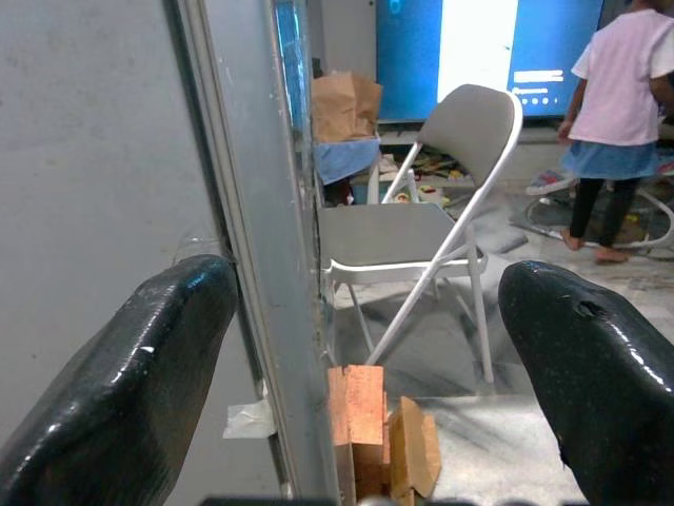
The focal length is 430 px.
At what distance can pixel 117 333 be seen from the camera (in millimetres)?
65

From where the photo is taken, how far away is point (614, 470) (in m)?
0.065

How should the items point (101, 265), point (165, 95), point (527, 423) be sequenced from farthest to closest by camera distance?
1. point (527, 423)
2. point (101, 265)
3. point (165, 95)

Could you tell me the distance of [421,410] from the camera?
1.098 metres

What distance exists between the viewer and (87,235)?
21.0 cm

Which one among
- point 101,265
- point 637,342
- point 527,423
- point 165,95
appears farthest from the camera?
point 527,423

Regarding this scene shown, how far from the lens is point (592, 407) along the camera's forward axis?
69 millimetres

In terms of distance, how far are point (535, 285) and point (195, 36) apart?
15.9 cm

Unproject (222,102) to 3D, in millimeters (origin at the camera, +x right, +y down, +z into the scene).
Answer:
(-50, -63, 180)

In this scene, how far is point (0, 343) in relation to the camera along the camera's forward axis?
0.789 feet

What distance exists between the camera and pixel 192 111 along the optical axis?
18.7 centimetres

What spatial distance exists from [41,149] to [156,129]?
0.052 meters

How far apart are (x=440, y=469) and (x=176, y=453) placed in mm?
1023

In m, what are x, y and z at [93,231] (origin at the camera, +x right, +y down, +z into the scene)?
(-0.121, -0.011, 0.208)

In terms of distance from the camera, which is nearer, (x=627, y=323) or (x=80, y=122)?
(x=627, y=323)

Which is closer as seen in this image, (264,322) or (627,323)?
(627,323)

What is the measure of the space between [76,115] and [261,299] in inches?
4.75

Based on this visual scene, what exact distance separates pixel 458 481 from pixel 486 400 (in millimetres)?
253

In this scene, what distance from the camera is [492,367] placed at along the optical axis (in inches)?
48.04

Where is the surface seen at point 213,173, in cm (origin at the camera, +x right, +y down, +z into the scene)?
(-6.0, -3.8, 20.3)

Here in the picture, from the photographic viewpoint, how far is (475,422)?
41.74 inches

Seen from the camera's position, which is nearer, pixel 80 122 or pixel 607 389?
pixel 607 389

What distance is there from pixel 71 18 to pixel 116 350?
0.161 metres
